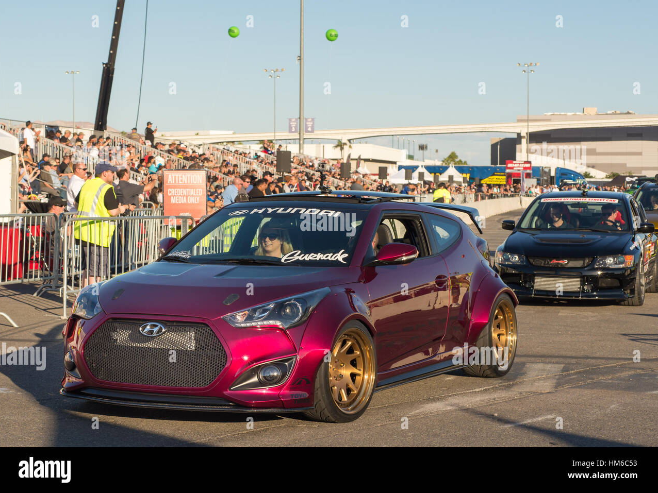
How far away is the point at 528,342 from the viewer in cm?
954

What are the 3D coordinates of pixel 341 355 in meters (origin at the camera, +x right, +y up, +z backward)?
(0.08, -0.74, -5.91)

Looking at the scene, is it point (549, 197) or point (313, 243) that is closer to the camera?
point (313, 243)

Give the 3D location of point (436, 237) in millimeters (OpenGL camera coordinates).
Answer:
(901, 78, -7310)

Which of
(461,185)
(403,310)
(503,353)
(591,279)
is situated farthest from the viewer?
(461,185)

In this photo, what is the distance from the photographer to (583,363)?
27.2 feet

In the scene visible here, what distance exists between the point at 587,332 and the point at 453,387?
3.68 m

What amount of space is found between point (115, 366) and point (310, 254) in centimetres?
162

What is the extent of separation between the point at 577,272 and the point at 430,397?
5.89 meters

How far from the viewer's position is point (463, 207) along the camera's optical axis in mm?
13065

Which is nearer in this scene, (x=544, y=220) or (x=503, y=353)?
(x=503, y=353)

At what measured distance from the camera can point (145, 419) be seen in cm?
593

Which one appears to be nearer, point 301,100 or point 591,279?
point 591,279

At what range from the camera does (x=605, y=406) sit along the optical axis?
653 centimetres

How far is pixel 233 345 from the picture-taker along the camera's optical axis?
5.38m

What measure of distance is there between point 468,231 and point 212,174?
58.3 feet

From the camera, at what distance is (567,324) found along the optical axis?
1100 centimetres

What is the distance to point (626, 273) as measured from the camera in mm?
12146

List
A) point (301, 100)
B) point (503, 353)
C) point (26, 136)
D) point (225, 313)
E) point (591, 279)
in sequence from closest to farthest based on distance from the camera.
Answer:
1. point (225, 313)
2. point (503, 353)
3. point (591, 279)
4. point (26, 136)
5. point (301, 100)

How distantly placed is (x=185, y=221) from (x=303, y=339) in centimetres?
797

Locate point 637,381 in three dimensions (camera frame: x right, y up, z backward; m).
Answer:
(2.66, -1.17, -7.49)

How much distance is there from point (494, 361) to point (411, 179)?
161 ft

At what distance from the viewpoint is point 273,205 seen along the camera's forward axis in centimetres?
702
